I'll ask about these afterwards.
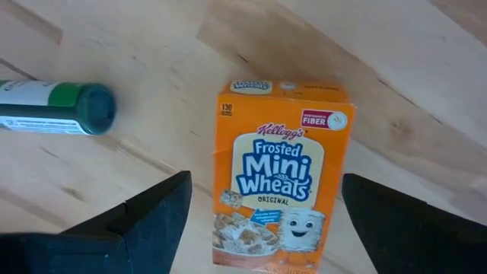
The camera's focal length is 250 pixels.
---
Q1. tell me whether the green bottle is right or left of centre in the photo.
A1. left

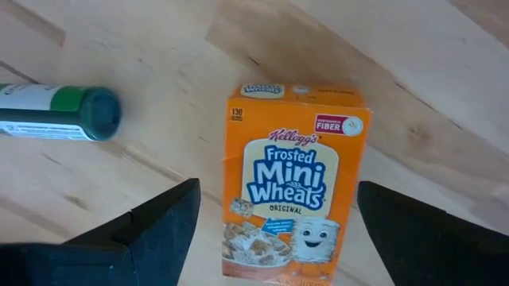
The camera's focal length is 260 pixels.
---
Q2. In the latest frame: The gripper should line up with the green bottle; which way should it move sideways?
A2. left

